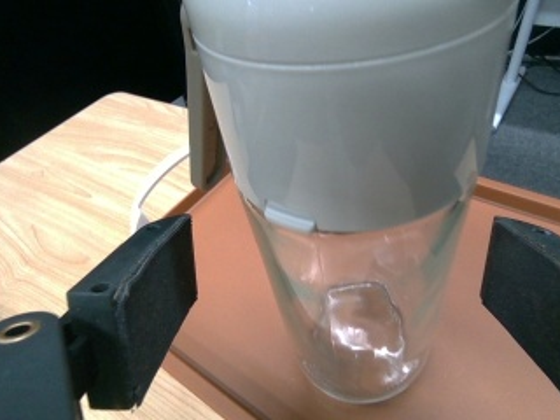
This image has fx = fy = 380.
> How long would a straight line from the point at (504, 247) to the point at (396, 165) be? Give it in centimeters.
4.1 cm.
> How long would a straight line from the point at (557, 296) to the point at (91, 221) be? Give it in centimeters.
41.6 cm.
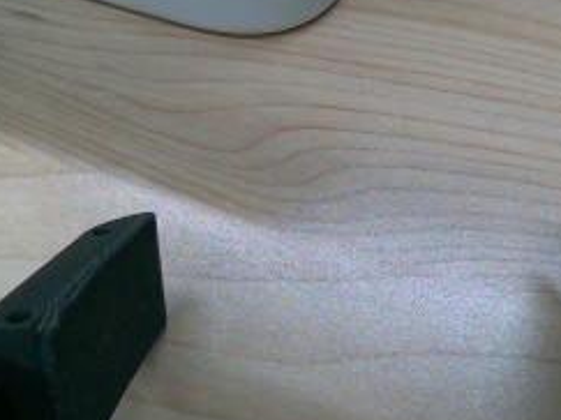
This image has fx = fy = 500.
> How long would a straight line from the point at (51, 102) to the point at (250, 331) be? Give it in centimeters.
7.8 cm.
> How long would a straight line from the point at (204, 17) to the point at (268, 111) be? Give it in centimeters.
3.2 cm.
